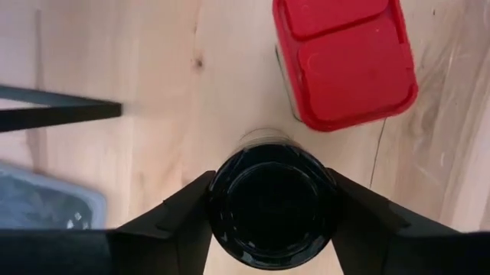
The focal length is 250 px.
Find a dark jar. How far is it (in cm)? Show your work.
Location: (272, 202)
Edges: (222, 166), (324, 247)
Size in pixels = sqrt((324 - 222)**2 + (247 - 166)**2) = 130 px
True size ~ 4.4 cm
Distance = focal length * true size / size in pixels = 250 * 4.4 / 130 = 8.5 cm
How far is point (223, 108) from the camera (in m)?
0.189
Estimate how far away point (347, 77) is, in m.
0.098
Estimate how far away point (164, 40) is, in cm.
18.8
